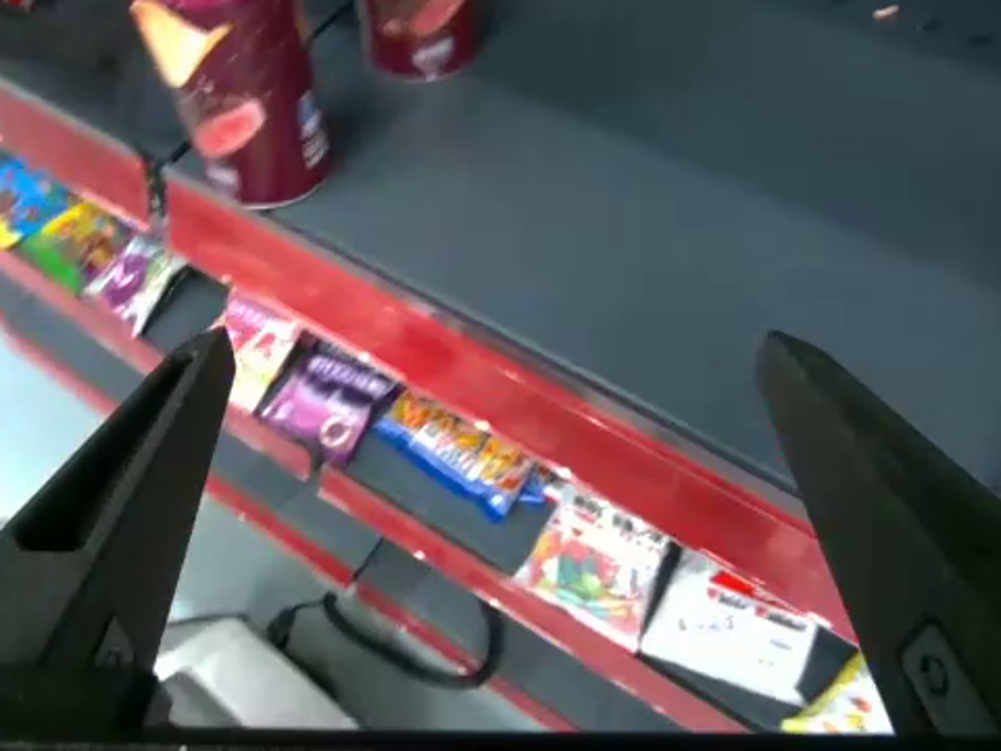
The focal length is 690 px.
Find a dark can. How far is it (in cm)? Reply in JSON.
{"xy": [407, 55], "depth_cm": 37.1}
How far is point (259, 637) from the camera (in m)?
0.914
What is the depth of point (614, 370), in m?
0.286
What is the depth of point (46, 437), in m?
1.285
